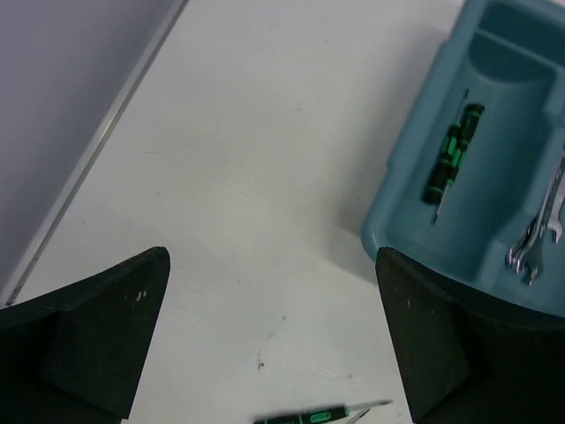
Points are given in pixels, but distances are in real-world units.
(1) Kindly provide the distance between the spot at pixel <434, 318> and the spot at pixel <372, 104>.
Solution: About 36.4 cm.
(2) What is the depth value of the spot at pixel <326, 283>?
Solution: About 37.8 cm.
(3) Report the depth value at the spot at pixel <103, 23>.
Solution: About 37.8 cm.
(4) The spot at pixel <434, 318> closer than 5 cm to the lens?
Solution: No.
